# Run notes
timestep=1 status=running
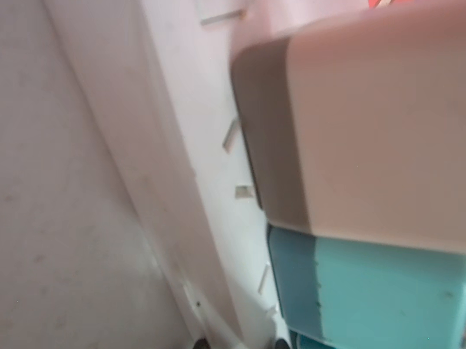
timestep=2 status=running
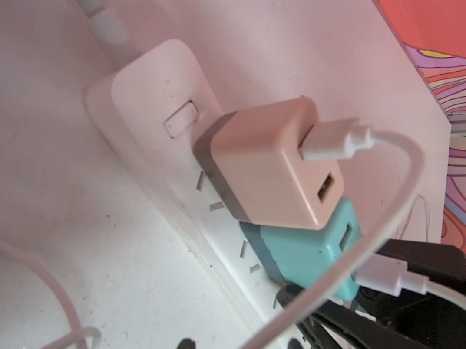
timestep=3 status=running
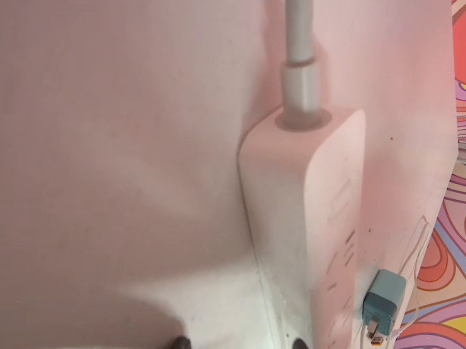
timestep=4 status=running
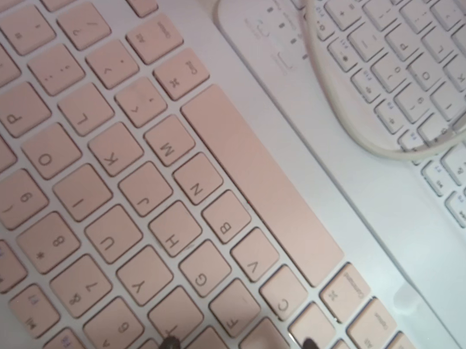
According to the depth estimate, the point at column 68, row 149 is 10.1 centimeters from the camera.
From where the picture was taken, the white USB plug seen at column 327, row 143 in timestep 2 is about 8.5 centimeters away.
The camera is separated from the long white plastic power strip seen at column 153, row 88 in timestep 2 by 10.7 centimeters.
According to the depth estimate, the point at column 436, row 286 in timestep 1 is 6.8 centimeters from the camera.
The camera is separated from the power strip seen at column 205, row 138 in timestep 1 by 6.3 centimeters.
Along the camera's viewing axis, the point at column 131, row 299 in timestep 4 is 9.3 centimeters out.
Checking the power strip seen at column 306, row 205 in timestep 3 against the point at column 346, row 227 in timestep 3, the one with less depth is the power strip seen at column 306, row 205 in timestep 3.
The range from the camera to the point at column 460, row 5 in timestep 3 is 30.1 centimeters.
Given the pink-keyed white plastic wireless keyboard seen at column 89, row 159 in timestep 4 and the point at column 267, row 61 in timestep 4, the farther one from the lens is the point at column 267, row 61 in timestep 4.
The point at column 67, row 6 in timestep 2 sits 11.0 centimeters from the camera.
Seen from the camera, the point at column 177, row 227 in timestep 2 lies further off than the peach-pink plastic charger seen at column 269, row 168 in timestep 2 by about 4.2 centimeters.
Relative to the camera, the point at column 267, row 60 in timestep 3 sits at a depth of 9.3 centimeters.
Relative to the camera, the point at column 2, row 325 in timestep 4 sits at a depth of 8.5 centimeters.
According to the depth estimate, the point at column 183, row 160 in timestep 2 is 11.5 centimeters from the camera.
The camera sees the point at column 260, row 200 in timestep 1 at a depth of 7.9 centimeters.
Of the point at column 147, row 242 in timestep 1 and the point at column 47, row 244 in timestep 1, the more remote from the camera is the point at column 147, row 242 in timestep 1.
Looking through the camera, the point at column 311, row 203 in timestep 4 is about 11.4 centimeters away.
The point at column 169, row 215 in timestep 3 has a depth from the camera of 7.8 centimeters.
